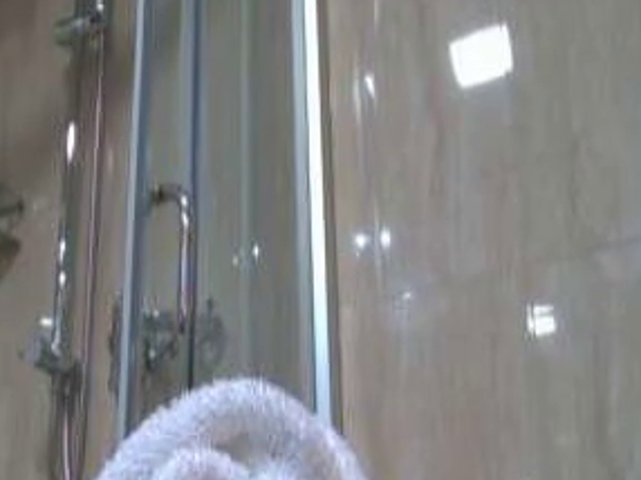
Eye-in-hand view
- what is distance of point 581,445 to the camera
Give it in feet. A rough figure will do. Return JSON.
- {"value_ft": 3}
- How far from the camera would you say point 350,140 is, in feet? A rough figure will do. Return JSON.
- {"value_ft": 4}
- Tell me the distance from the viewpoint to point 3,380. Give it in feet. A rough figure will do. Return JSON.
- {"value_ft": 4}
